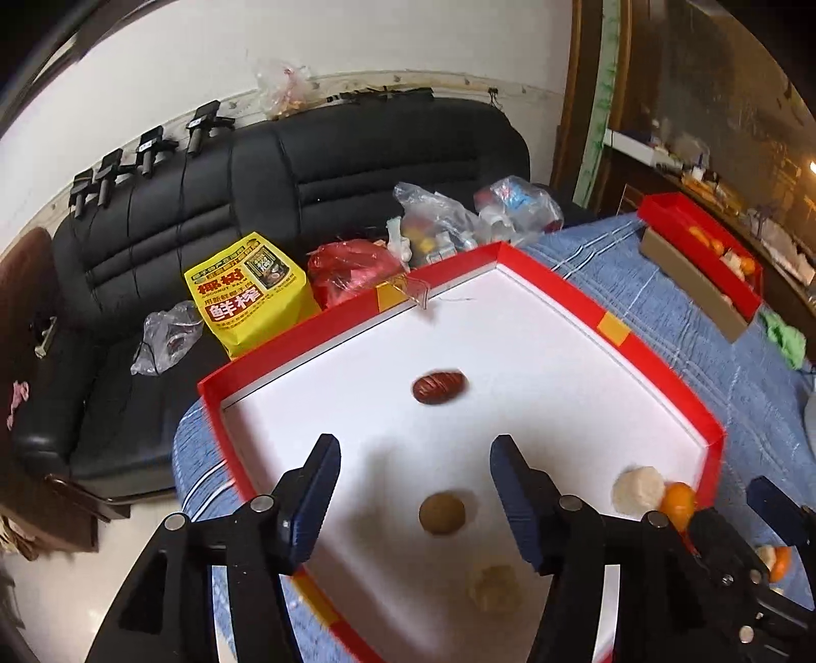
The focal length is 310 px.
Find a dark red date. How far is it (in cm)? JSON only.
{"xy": [438, 387], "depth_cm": 17.1}
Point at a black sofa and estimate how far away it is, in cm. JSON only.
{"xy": [357, 153], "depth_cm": 79.2}
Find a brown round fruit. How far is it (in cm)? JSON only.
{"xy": [442, 514], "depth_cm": 12.5}
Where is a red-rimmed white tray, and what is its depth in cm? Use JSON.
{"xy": [657, 367], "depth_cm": 18.8}
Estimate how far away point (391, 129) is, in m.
0.789
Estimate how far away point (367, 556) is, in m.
0.127
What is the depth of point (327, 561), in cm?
12.4
